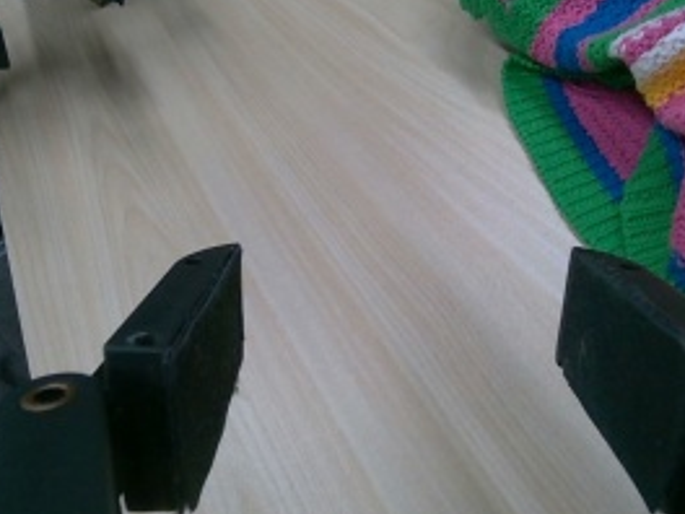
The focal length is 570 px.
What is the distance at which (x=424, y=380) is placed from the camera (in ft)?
0.614

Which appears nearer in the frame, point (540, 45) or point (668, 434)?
point (668, 434)

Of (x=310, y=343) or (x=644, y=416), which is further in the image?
(x=310, y=343)

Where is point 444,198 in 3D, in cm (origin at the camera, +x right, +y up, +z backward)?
(4.0, 2.3, -22.0)

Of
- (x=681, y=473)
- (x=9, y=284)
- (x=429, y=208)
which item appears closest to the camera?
(x=681, y=473)

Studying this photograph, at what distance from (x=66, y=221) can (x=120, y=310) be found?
3.01 inches

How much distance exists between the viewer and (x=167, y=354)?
0.065 m

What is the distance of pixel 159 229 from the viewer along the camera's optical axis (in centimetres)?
26.6

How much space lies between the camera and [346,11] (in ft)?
0.993

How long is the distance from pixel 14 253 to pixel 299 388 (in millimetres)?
188

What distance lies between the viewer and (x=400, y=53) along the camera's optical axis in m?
0.271

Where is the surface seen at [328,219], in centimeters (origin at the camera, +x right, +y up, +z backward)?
(-0.6, 1.6, -23.5)

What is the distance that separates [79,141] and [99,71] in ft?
0.201

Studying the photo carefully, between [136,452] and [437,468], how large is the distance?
12.4 cm

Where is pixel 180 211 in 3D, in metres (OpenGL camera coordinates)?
(-0.077, 0.022, -0.267)

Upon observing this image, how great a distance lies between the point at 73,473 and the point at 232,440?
6.07 inches

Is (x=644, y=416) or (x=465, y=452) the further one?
(x=465, y=452)

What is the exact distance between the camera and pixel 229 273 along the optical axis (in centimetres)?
8.7

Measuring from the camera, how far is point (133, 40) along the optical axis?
0.365 metres

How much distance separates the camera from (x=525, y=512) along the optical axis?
0.159 m

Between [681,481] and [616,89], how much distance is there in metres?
0.184

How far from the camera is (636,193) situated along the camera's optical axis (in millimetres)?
184

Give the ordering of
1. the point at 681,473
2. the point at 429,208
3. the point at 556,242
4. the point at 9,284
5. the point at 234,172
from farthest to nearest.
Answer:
1. the point at 9,284
2. the point at 234,172
3. the point at 429,208
4. the point at 556,242
5. the point at 681,473
